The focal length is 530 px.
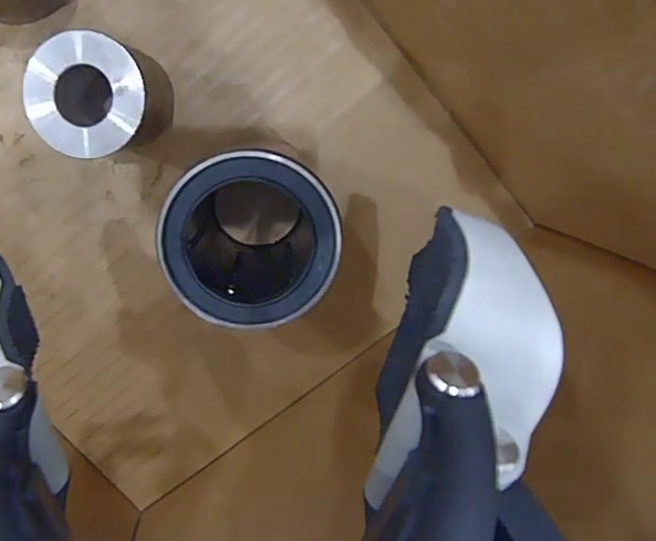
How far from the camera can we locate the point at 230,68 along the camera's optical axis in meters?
0.191

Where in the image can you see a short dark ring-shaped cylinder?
(249, 252)

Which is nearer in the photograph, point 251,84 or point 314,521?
point 314,521

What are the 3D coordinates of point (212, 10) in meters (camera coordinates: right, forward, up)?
(-0.043, 0.185, 0.096)

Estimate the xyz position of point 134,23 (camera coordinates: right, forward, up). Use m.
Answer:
(-0.072, 0.183, 0.092)

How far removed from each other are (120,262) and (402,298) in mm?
116

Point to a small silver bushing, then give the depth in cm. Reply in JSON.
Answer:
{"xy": [84, 92], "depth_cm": 15.1}

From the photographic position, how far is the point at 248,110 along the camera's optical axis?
196 millimetres

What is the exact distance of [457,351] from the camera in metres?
0.086

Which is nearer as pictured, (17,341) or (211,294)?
(17,341)

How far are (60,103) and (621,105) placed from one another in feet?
0.470

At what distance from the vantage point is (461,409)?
0.082 meters

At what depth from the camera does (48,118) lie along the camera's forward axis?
0.145 metres

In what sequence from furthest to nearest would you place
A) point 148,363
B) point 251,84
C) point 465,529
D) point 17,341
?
point 148,363 → point 251,84 → point 17,341 → point 465,529

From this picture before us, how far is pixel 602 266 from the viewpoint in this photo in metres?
0.175

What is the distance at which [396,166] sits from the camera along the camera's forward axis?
20.8 centimetres

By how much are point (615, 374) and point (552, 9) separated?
86 millimetres

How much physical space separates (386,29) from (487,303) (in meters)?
0.138

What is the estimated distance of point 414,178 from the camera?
21.0 cm
